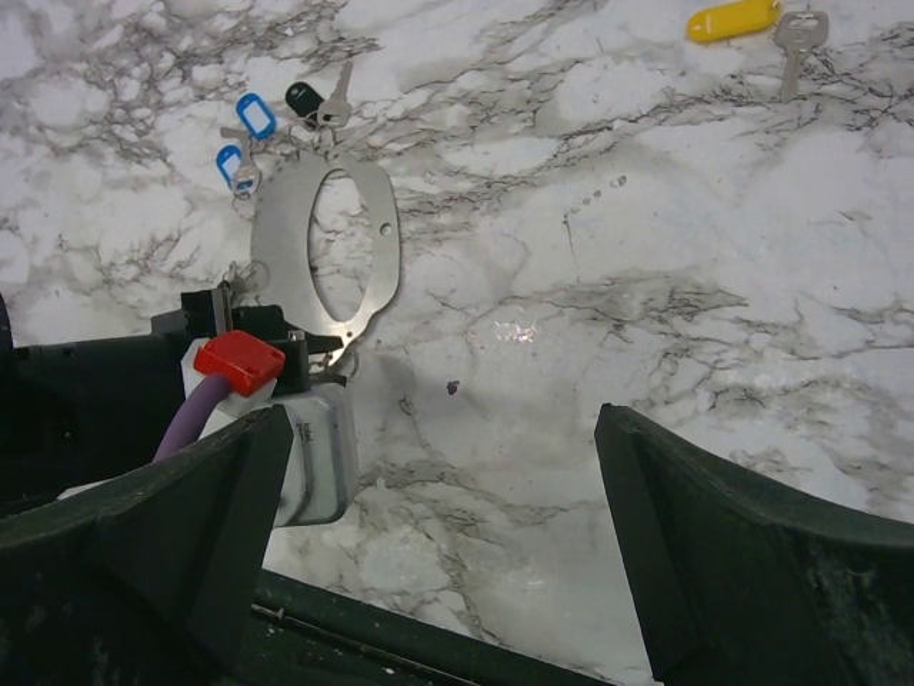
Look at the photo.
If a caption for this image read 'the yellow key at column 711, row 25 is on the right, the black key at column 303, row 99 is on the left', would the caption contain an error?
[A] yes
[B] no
[B]
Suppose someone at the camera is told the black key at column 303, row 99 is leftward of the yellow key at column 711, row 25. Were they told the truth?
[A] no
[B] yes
[B]
